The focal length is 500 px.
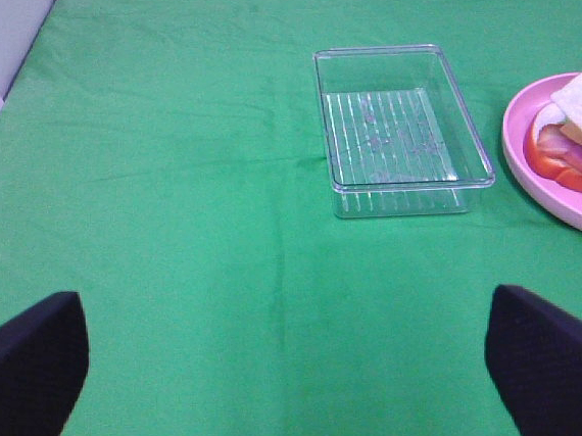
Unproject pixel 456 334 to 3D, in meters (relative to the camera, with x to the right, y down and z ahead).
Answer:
(0.122, 0.086, 0.381)

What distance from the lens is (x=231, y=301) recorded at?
0.396 metres

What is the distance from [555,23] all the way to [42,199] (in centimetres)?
62.3

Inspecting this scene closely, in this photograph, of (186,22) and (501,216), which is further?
(186,22)

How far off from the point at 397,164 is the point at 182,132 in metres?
0.218

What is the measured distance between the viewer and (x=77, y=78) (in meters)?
0.561

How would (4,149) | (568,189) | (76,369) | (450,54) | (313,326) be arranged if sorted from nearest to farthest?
(76,369) < (313,326) < (568,189) < (4,149) < (450,54)

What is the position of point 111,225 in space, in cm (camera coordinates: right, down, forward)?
(-15.6, 0.6, 43.9)

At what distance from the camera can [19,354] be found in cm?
9.3

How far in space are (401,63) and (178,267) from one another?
0.314 metres

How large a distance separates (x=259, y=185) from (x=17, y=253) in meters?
0.211

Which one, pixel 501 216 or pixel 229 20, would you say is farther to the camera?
pixel 229 20

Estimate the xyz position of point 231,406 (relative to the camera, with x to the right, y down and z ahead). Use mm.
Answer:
(-41, 128, 350)

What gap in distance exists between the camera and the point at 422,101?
21.17 inches

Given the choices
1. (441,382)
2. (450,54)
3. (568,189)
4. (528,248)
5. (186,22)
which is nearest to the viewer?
(441,382)

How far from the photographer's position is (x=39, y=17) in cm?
62.6

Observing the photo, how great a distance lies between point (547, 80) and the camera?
19.98 inches

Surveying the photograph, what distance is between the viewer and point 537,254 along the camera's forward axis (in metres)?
0.422

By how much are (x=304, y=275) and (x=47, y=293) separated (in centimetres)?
20.3

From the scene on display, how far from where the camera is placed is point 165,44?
601 millimetres

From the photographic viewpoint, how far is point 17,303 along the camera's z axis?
394mm

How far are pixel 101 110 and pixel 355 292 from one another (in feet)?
1.082

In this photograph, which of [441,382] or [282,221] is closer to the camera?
[441,382]
